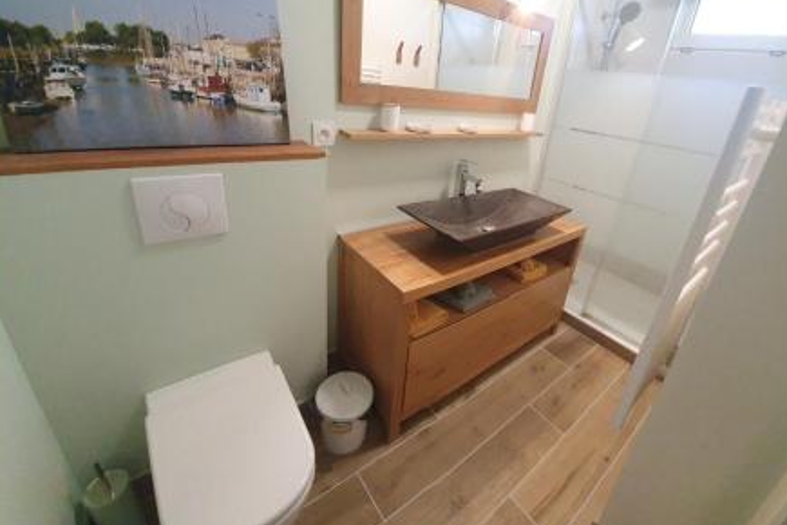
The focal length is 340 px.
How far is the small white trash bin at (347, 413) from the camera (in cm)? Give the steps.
Endpoints: (344, 370), (344, 455)
Actual size ≈ 32.0 cm
Size in the image = 455 − 370 = 85 px
Depth = focal length × actual size ÷ size in the image = 340 × 32.0 ÷ 85 = 128.0 cm
